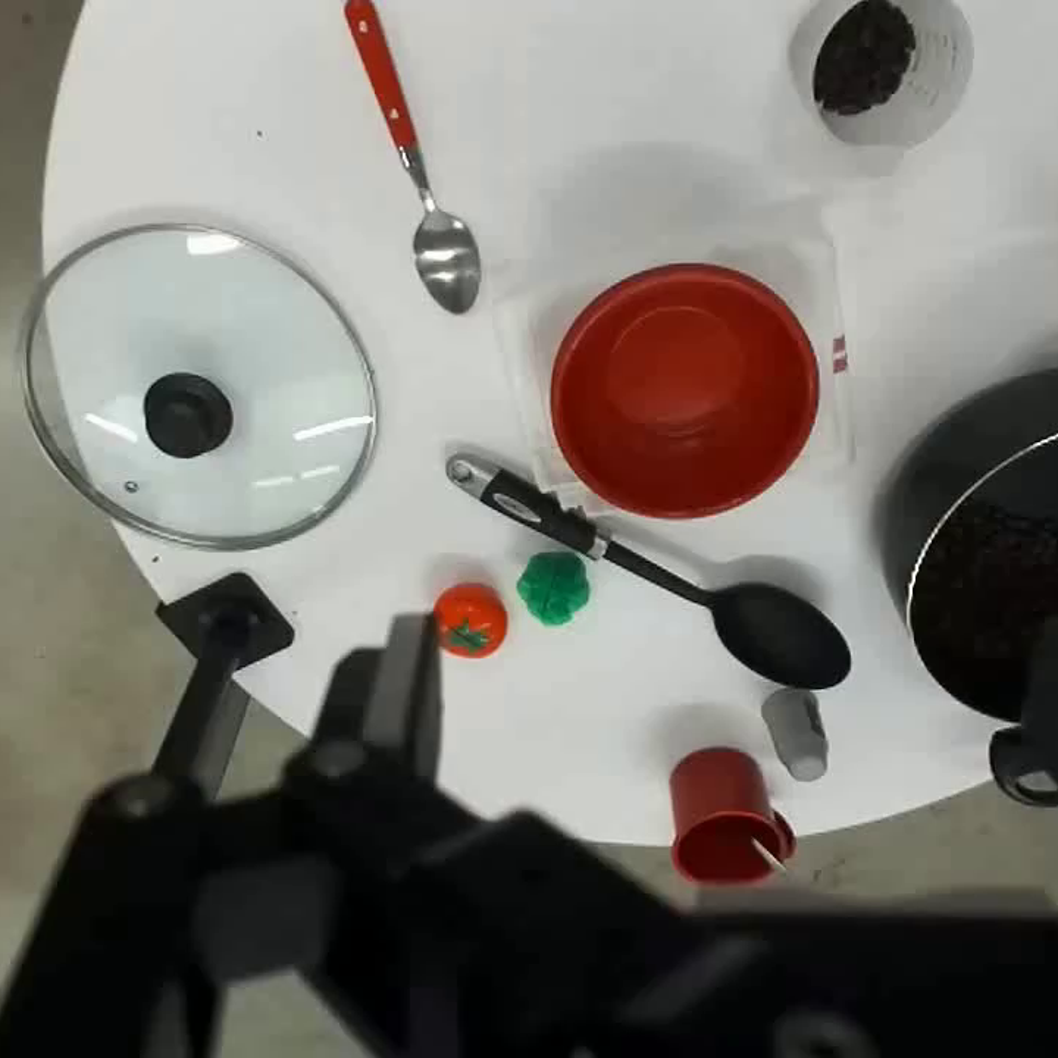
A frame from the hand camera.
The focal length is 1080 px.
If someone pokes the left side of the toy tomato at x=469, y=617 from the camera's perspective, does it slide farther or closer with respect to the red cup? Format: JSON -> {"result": "closer"}
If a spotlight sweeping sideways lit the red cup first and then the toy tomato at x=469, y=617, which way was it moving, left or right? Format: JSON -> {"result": "left"}
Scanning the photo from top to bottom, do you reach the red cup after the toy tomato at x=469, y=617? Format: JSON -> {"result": "yes"}
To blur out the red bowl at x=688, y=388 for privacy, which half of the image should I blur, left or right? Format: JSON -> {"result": "right"}
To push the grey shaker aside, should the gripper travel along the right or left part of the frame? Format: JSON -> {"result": "right"}
